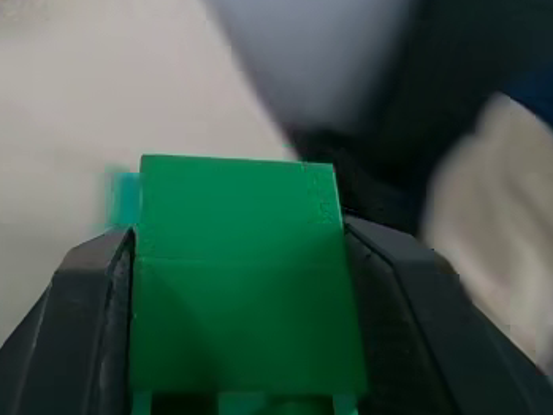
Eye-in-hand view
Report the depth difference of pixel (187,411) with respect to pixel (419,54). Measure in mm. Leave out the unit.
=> -801
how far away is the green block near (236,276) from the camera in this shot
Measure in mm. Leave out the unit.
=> 89
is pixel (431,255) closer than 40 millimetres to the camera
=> no
